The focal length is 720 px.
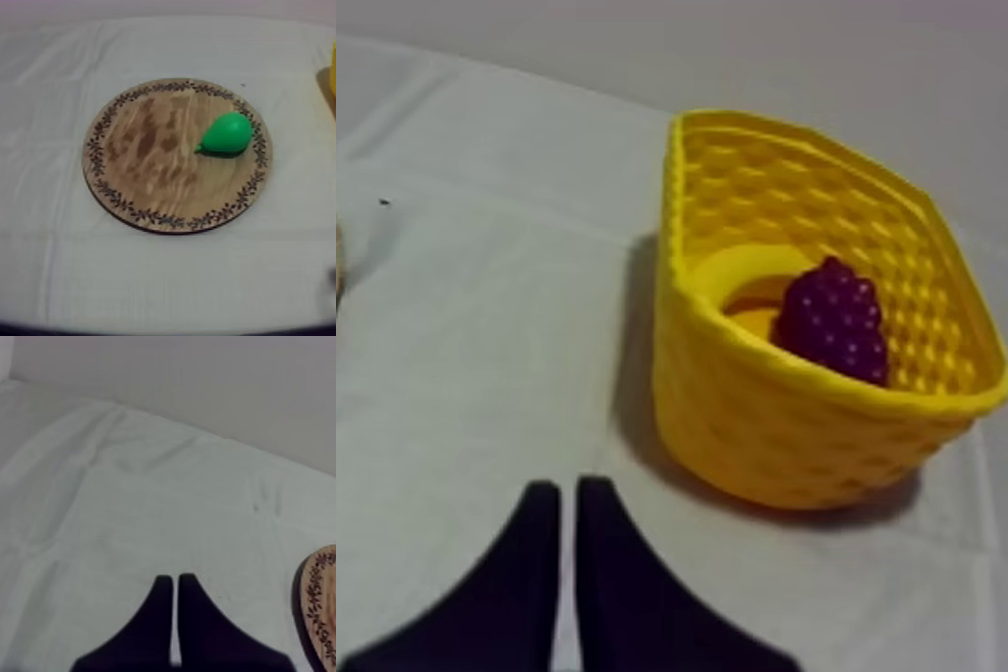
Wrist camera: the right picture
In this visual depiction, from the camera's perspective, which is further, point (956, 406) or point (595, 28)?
point (595, 28)

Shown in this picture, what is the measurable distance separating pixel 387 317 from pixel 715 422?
0.183m

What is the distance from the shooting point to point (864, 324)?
1.296 feet

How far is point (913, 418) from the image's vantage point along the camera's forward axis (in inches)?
10.85

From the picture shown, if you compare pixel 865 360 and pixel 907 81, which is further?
pixel 907 81

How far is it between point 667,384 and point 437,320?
0.441ft

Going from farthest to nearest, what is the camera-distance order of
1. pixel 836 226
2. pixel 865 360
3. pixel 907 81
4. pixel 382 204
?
pixel 907 81
pixel 836 226
pixel 382 204
pixel 865 360

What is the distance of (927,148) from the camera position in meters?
0.615

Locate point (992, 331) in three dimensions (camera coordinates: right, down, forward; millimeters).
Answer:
(165, -2, 340)

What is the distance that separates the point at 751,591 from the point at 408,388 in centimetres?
18.8

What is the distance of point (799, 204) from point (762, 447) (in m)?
0.203

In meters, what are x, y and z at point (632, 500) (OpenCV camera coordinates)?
(-0.017, 0.075, 0.321)

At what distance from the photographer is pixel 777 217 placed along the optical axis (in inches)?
17.82

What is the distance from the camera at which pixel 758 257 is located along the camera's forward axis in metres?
0.436

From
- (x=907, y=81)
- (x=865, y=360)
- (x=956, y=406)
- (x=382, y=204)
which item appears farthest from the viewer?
(x=907, y=81)

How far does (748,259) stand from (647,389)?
0.366ft

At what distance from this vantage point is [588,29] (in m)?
0.582

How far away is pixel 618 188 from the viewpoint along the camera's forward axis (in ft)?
1.657

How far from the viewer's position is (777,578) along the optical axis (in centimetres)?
31.5

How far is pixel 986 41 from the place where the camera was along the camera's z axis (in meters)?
0.549

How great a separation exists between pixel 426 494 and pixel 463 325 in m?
0.107

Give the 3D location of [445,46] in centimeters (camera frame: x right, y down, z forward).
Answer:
(-20.3, -26.7, 59.3)

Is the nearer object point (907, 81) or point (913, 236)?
point (913, 236)
